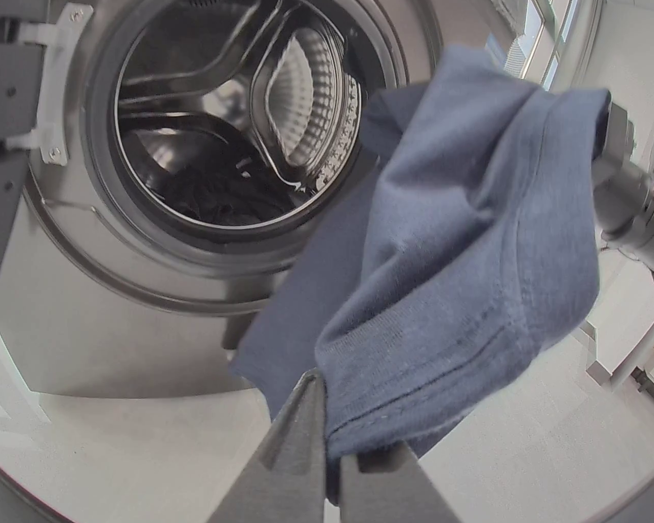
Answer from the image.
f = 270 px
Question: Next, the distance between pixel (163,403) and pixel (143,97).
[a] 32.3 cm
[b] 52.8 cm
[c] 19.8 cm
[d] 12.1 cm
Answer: [b] 52.8 cm

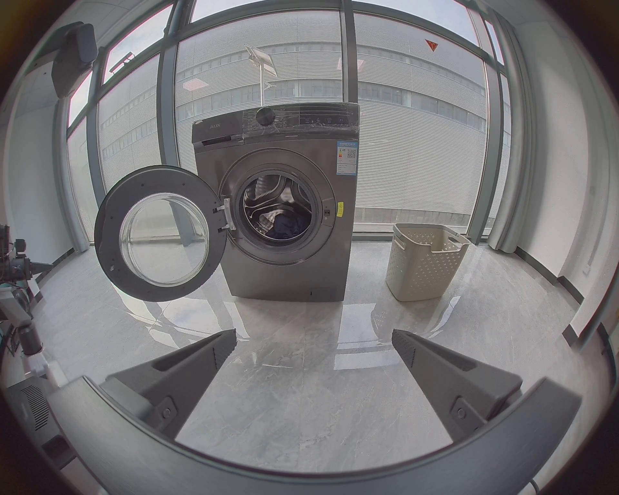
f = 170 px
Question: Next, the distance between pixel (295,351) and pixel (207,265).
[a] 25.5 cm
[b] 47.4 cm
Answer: [b] 47.4 cm

